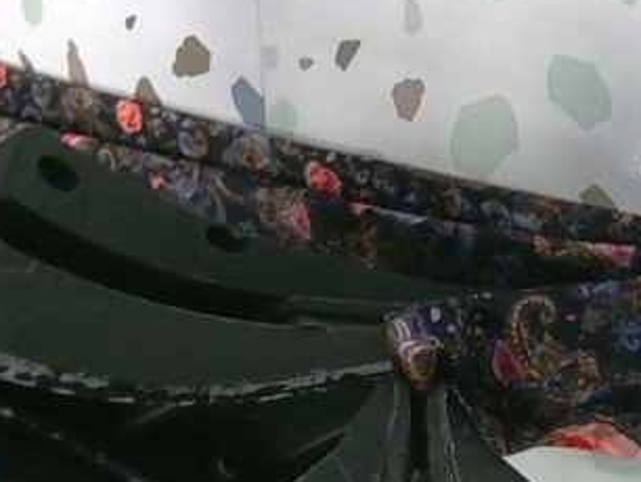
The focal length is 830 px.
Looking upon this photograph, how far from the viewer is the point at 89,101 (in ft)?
0.931

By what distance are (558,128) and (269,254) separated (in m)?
0.064

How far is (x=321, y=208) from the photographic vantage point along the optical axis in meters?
0.209

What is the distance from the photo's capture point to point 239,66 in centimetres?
23.2

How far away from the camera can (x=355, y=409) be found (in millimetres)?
159

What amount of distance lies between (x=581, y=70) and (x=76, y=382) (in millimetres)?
107

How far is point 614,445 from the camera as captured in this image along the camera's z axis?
0.497ft

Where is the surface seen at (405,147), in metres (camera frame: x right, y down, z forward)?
(0.020, -0.022, 0.198)

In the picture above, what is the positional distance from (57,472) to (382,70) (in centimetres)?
11.2

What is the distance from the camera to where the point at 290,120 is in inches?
8.84

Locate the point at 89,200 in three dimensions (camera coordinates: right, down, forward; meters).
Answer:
(-0.041, -0.007, 0.155)

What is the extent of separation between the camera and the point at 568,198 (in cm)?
16.9

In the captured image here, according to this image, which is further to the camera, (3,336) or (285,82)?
(285,82)

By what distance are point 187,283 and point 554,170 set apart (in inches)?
3.05

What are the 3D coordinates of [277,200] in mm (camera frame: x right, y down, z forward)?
(-11, -10, 219)

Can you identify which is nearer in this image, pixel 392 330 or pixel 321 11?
pixel 392 330

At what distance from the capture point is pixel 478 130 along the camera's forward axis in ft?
0.592

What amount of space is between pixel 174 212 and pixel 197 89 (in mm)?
93

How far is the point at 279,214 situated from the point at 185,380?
0.290 ft

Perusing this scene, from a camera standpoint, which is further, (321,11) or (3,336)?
(321,11)

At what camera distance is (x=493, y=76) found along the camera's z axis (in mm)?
173

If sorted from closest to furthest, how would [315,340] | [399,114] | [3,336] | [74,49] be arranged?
[3,336]
[315,340]
[399,114]
[74,49]

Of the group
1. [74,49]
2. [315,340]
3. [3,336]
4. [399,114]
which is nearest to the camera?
[3,336]
